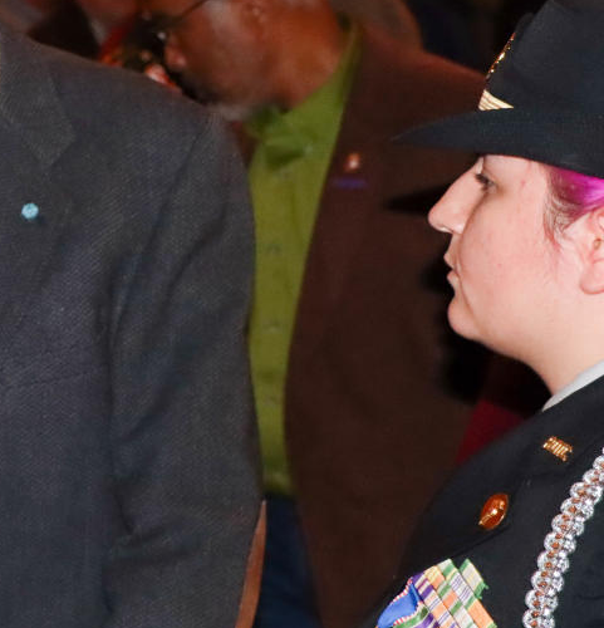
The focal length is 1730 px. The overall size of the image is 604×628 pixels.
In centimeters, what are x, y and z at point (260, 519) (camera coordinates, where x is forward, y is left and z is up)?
(204, 5, -24)

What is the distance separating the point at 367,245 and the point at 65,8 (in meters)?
2.86

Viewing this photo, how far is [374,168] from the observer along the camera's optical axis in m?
2.92

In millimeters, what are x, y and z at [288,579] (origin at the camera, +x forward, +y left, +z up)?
(3219, 26, -494)

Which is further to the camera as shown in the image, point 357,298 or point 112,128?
point 357,298

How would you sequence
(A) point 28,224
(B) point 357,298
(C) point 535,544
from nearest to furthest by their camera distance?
(C) point 535,544 → (A) point 28,224 → (B) point 357,298

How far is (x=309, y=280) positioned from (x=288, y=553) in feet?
1.79

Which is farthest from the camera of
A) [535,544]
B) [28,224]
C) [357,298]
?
[357,298]

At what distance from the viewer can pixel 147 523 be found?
188 centimetres

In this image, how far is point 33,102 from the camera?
6.34ft

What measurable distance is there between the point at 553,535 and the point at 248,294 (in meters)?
0.70

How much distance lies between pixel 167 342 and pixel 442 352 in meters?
1.07

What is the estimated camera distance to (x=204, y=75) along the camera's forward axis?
126 inches

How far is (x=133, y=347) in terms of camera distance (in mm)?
1880

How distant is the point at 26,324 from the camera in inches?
72.5

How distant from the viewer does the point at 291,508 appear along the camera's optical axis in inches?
123

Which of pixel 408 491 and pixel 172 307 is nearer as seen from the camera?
pixel 172 307

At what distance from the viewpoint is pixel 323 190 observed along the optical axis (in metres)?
2.97

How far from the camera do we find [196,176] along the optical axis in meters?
1.92

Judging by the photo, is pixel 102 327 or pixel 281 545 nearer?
pixel 102 327

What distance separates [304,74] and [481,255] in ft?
5.41

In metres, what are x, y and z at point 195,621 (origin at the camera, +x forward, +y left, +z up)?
(1.87, 0.12, -0.33)

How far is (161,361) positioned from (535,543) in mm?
638
